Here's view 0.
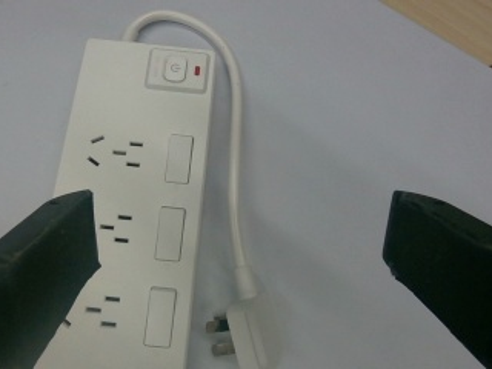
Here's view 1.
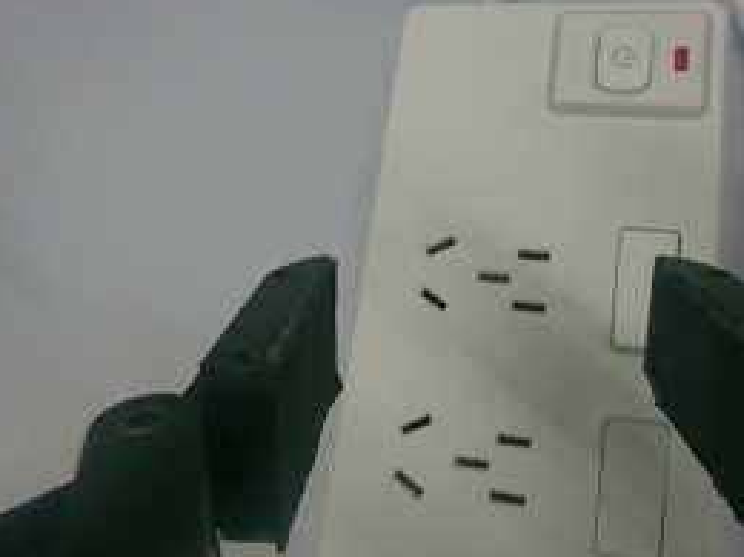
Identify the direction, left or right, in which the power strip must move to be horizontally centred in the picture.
left
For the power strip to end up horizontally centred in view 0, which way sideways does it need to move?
right
